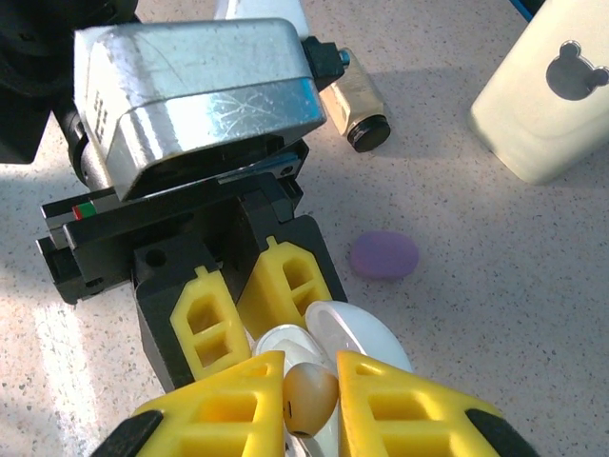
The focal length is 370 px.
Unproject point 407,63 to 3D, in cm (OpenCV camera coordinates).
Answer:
(12.4, -20.7, 45.3)

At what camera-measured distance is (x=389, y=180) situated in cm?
38.5

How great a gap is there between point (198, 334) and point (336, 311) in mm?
41

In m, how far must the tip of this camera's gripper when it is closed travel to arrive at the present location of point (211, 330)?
0.033

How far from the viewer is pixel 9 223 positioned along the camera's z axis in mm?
322

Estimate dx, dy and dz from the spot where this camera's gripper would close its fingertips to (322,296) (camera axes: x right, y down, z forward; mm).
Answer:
(4, -13, 34)

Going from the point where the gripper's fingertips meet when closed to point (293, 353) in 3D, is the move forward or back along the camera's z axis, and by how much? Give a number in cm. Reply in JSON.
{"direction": "forward", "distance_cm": 1.8}

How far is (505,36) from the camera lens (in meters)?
0.494

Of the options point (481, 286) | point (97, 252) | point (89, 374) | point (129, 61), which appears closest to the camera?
point (129, 61)

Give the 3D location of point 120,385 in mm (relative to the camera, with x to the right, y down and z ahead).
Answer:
(-143, 118, 286)

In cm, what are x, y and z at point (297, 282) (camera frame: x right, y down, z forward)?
(-0.3, 1.8, 13.2)

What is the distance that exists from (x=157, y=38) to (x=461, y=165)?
0.391m

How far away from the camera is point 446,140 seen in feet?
1.358

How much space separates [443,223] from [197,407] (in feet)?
1.139

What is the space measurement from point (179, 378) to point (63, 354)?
24.8 centimetres

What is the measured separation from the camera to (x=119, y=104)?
0.217 ft

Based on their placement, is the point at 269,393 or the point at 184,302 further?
the point at 184,302

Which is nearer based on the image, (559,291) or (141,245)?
(141,245)

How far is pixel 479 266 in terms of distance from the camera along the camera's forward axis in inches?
14.17

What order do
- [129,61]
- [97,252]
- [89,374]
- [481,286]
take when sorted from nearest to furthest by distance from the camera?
[129,61] → [97,252] → [89,374] → [481,286]

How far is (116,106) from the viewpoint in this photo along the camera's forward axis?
6.7 centimetres

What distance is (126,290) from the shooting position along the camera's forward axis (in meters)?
0.313

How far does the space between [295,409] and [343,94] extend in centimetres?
33.6

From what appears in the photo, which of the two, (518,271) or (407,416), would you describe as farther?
(518,271)

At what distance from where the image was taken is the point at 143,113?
67mm

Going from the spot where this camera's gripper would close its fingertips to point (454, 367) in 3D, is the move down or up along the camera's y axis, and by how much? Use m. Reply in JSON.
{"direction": "down", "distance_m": 0.082}

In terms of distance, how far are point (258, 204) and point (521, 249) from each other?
338 millimetres
